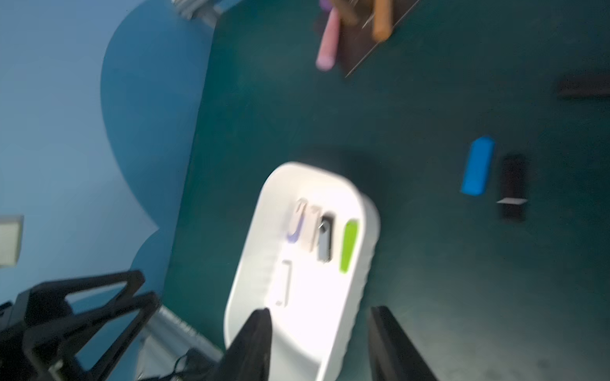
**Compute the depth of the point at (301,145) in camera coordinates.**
The camera is separated from the point at (301,145) by 42.1 centimetres.

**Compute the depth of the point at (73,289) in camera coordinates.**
The camera is separated from the point at (73,289) by 21.6 centimetres.

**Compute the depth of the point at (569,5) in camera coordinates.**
The camera is separated from the point at (569,5) by 23.8 centimetres.

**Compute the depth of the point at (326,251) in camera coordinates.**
The camera is separated from the point at (326,251) by 34.7 centimetres.

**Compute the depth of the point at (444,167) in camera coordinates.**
The camera is separated from the point at (444,167) by 28.3 centimetres.

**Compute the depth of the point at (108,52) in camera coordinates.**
The camera is separated from the point at (108,52) by 54.7 centimetres.

